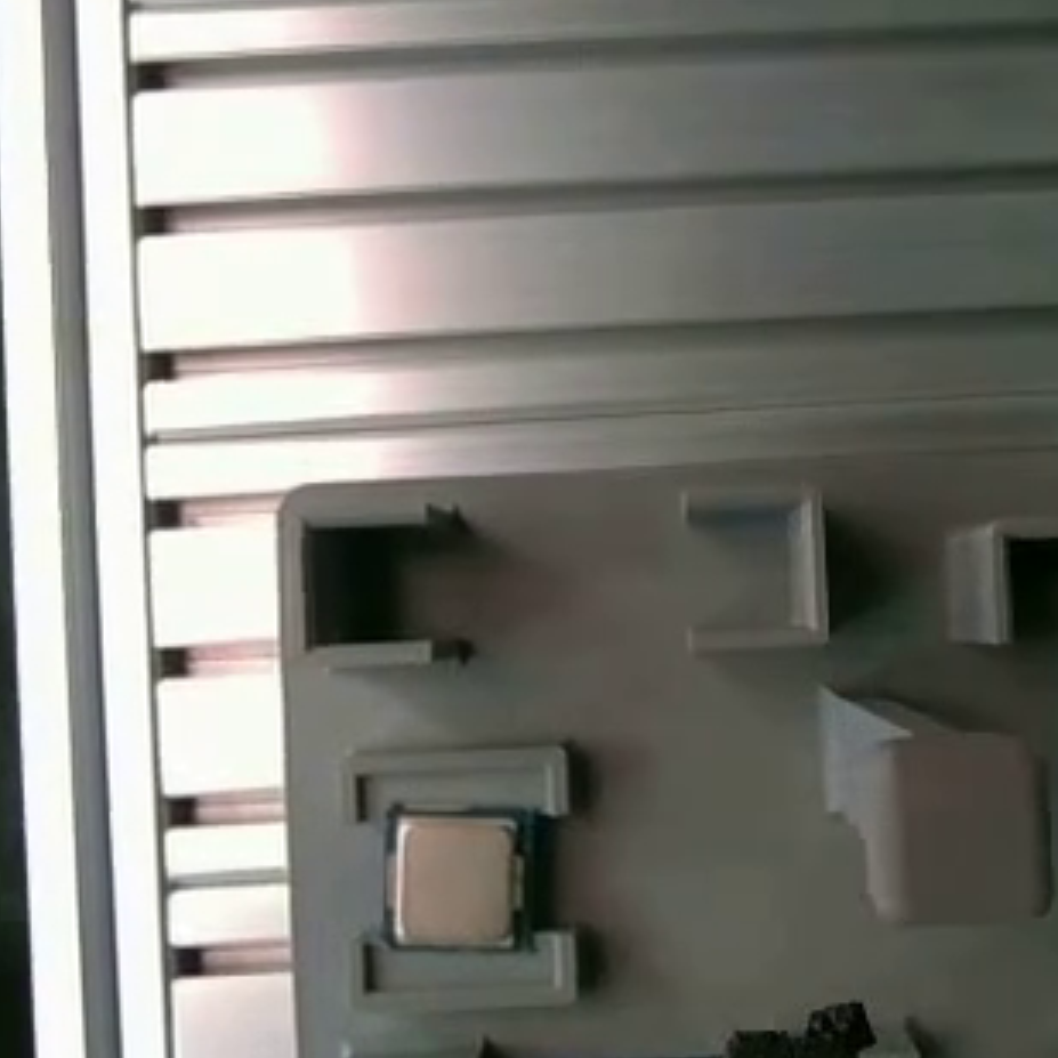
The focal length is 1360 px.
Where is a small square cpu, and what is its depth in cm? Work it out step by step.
Position in the image: (457, 864)
Endpoints: (388, 879), (525, 879)
Apparent span = 525 - 388 = 137 px
Physical span ≈ 3.5 cm
Distance = focal length × physical span / apparent span = 1360 × 3.5 / 137 = 34.7 cm
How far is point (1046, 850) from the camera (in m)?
0.222
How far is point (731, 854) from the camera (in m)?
0.358
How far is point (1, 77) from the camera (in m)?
0.368
